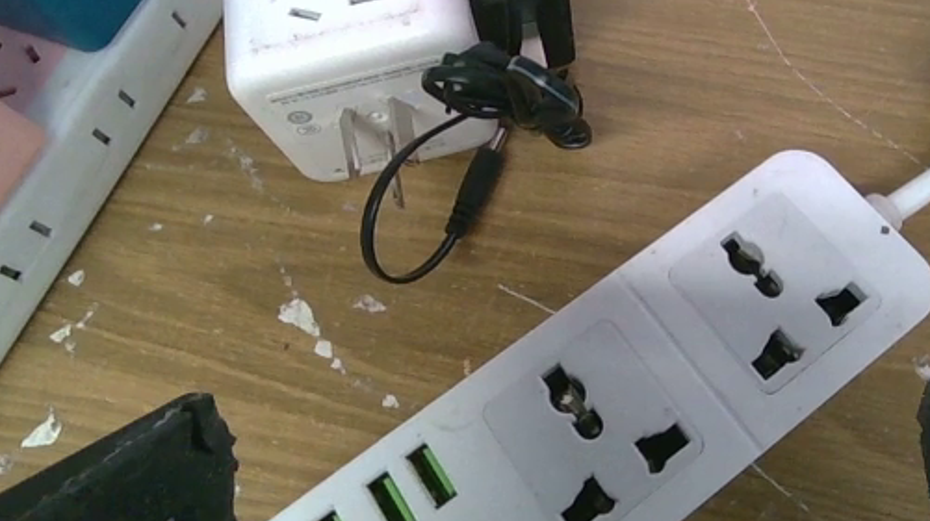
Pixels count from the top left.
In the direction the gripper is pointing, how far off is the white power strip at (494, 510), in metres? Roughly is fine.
0.03 metres
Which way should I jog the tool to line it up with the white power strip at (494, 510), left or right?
left
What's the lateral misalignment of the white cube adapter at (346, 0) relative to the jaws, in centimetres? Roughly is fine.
left by 5 centimetres
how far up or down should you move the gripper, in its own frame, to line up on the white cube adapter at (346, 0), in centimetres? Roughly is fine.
up by 4 centimetres
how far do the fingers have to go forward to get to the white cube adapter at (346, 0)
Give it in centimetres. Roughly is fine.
10 centimetres
